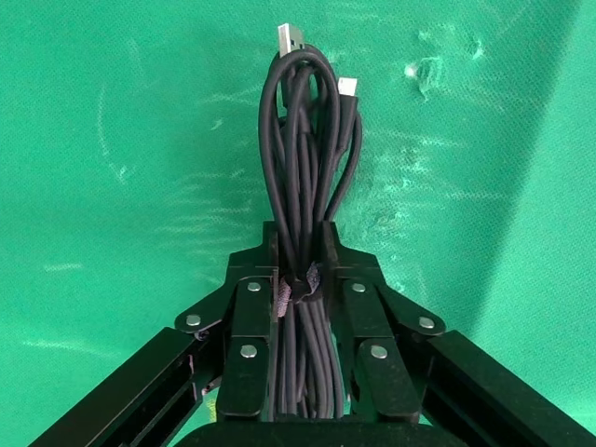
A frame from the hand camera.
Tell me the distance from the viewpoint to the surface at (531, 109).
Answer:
6.7 in
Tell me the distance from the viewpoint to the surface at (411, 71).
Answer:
6.6 in
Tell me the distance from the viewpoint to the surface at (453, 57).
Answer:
6.5 in
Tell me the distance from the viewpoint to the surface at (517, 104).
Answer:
6.7 in
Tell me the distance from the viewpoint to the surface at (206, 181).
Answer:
6.9 in
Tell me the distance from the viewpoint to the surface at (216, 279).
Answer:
7.3 in
